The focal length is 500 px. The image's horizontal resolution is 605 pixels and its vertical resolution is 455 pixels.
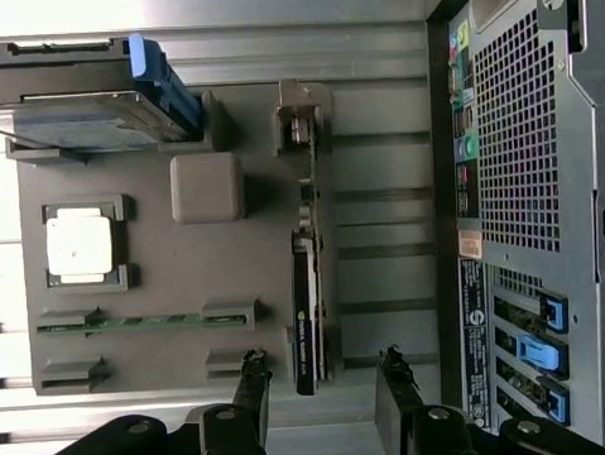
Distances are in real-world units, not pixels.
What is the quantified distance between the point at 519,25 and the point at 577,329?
0.15 meters

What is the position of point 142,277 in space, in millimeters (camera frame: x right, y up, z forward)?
(-113, -35, 351)

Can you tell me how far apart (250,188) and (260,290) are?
0.07 m

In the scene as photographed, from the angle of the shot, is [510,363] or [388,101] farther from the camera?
[388,101]

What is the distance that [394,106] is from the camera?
359mm

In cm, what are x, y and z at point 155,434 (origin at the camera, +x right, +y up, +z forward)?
(-2.8, -4.0, 9.5)

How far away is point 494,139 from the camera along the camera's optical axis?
0.929ft

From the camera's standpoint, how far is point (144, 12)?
353 mm

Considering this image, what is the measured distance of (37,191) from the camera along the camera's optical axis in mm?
345

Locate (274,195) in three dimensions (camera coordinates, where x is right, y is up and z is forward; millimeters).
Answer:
(-20, 23, 354)

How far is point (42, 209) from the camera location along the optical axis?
33.4cm

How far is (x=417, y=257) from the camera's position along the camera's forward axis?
0.36 metres

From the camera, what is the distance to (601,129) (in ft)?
0.62

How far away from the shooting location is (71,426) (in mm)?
363

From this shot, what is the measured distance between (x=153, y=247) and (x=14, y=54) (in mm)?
176

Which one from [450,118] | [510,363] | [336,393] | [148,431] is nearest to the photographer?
[148,431]

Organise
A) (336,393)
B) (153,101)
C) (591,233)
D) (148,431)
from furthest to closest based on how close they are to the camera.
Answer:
(336,393) > (153,101) > (591,233) > (148,431)

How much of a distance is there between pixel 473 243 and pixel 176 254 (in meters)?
0.20

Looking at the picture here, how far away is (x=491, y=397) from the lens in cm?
34.6

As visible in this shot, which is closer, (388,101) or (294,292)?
(294,292)

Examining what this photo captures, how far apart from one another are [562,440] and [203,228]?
28.7cm

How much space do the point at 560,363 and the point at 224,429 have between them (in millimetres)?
180

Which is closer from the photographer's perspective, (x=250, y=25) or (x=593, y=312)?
(x=593, y=312)
